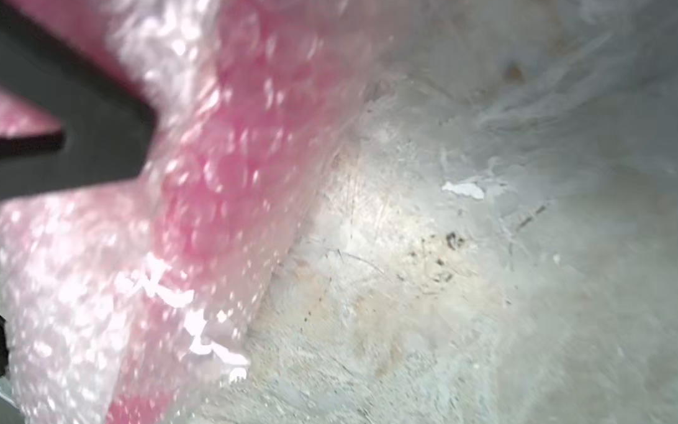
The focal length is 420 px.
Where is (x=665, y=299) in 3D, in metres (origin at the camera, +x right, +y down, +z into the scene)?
(0.085, 0.022, 0.134)

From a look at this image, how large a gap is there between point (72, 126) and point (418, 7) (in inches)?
3.61

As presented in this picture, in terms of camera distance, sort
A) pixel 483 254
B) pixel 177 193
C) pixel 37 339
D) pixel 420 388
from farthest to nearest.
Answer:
pixel 420 388 → pixel 483 254 → pixel 37 339 → pixel 177 193

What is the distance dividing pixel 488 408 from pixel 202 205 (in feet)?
0.439

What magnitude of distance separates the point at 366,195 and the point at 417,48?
0.044 m

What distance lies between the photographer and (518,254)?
0.139 meters

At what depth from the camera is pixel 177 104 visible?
7.2 centimetres

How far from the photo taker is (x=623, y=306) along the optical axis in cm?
13.8

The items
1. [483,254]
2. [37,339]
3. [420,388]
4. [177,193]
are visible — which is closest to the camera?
[177,193]

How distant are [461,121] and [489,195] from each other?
2.2cm

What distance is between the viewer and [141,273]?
0.093 m

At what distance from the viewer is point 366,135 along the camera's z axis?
136mm

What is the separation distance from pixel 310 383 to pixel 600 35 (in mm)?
156

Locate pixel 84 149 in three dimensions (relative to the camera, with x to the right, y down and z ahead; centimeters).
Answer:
(-4.4, -1.0, 6.6)

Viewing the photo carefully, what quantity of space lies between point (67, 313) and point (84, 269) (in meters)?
0.017

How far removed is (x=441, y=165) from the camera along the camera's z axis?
0.134 metres

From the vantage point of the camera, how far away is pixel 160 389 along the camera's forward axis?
126 mm

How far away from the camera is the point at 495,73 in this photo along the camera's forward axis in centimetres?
12.0

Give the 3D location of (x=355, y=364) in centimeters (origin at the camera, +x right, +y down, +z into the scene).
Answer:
(0.6, 6.0, 18.0)

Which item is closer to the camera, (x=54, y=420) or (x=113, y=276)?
(x=113, y=276)

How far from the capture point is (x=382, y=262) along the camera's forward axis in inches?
6.07

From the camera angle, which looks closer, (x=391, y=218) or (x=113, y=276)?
(x=113, y=276)
